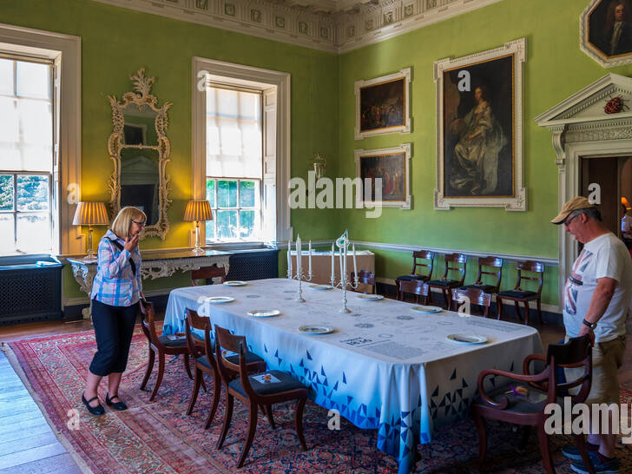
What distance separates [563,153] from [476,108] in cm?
175

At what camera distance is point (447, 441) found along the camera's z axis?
3.84 meters

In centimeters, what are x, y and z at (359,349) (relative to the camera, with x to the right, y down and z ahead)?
(27, 68, 335)

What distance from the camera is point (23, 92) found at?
820cm

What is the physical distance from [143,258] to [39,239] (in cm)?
156

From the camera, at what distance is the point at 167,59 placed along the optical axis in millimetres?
9163

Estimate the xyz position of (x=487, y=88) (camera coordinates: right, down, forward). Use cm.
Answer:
(268, -233, 848)

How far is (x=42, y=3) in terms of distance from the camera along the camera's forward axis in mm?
8047

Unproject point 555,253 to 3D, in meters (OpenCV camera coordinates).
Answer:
(3.38, 0.24, 7.64)

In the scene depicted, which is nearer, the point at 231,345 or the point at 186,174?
the point at 231,345

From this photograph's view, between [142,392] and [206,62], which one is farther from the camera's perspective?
[206,62]

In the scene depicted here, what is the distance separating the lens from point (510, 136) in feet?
26.8

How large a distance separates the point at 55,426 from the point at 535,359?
3548 millimetres

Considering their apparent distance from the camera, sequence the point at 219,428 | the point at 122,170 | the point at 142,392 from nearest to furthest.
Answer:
1. the point at 219,428
2. the point at 142,392
3. the point at 122,170

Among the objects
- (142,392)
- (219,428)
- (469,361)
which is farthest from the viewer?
(142,392)

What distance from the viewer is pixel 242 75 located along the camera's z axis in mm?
10022

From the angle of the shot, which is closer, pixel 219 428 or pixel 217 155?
pixel 219 428

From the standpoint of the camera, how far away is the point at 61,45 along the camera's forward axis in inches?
321

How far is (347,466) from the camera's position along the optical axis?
3.50m

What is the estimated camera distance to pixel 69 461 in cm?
369

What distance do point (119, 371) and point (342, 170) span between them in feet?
24.6

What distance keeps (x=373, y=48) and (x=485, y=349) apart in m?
8.36

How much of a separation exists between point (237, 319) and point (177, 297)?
1250mm
